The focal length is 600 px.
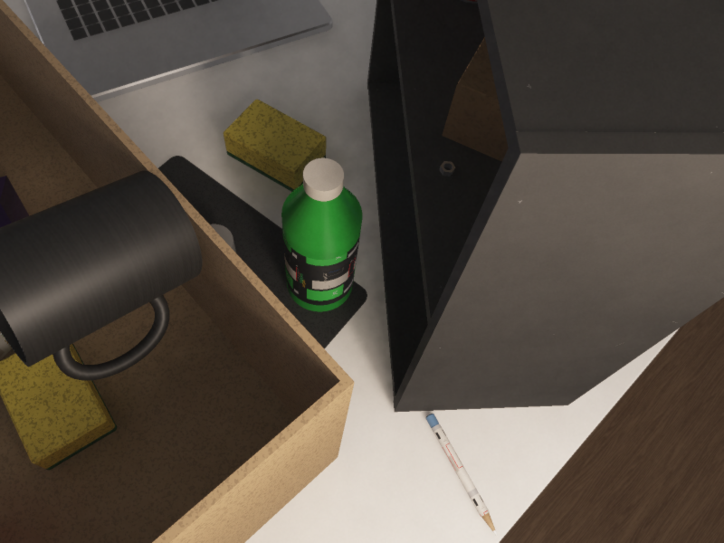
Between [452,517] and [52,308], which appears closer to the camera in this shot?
[52,308]

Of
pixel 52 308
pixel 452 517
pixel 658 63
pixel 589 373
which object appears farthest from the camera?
pixel 452 517

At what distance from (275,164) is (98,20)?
1.038 feet

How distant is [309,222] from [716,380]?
1.466 m

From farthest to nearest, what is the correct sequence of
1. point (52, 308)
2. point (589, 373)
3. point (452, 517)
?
point (452, 517)
point (589, 373)
point (52, 308)

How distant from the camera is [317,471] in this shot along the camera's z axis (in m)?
0.497

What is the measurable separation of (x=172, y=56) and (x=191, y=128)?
0.103 metres

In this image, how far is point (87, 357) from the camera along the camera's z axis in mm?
546

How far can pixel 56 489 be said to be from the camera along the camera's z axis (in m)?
0.494

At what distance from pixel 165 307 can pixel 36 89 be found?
279 millimetres

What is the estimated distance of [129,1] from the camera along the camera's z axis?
0.745 metres

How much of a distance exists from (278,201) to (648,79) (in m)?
0.448

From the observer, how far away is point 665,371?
1542 millimetres

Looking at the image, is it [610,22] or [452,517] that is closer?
[610,22]

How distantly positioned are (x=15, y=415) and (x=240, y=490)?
0.270 metres

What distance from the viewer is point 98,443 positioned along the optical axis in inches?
20.18

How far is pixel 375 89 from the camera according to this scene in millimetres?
713

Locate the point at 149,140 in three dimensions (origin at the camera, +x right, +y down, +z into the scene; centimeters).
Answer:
(-23.4, -14.4, 66.6)

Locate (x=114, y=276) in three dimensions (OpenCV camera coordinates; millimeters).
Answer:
(-142, 3, 348)

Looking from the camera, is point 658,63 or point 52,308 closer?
point 658,63

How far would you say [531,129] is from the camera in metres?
0.226

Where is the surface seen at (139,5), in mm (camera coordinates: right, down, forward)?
(-273, -327, 743)

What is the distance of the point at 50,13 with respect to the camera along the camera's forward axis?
72.7 centimetres
